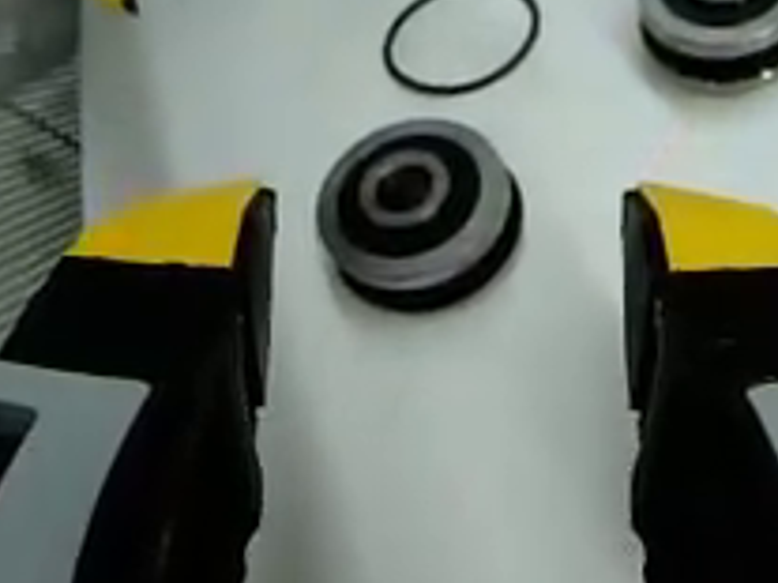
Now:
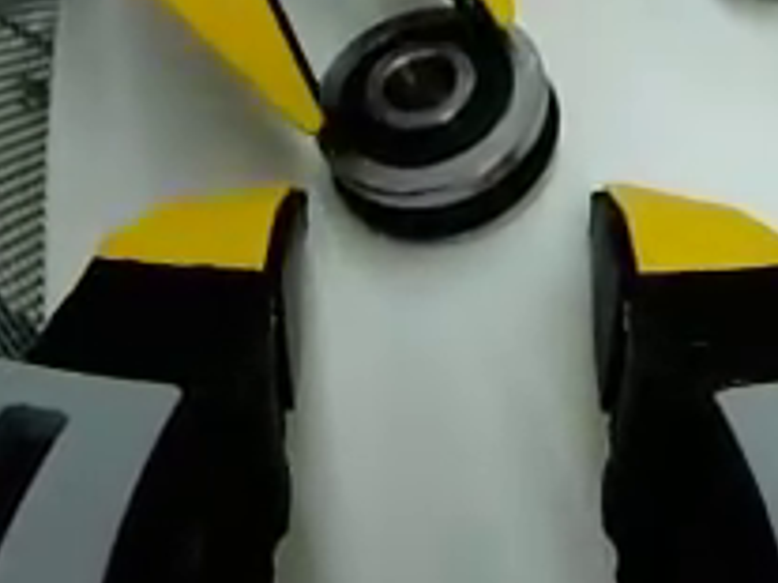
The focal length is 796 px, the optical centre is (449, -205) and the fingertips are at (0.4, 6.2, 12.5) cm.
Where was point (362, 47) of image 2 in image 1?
[354, 157]
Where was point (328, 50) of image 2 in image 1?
[324, 157]
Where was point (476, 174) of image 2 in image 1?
[453, 260]
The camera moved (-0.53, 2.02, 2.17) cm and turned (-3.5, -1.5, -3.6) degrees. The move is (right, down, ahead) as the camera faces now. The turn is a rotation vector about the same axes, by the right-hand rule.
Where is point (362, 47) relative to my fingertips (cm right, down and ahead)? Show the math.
Match in image 1: (354, 157)
Lens distortion: too large to triangulate
Depth ≈ 14.1 cm
Right of the camera = (x - centre x) × depth / focal length = (362 - 449) × 14.1 / 796 = -1.5 cm
Down from the camera = (y - centre y) × depth / focal length = (47 - (-205)) × 14.1 / 796 = 4.5 cm
From the fingertips = (right, down, depth) - fingertips = (-1.5, 4.5, 14.1) - (0.4, 6.2, 12.5) = (-1.9, -1.7, 1.6) cm
Between the fingers? no
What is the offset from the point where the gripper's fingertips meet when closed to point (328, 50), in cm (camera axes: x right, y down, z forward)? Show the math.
Match in image 1: (324, 157)
Lens distortion: too large to triangulate
Depth ≈ 16.7 cm
Right of the camera ≈ -2.6 cm
Down from the camera ≈ 5.6 cm
From the fingertips = (right, down, depth) - fingertips = (-2.6, 5.6, 16.7) - (0.4, 6.2, 12.5) = (-3.0, -0.6, 4.2) cm
Between the fingers? no
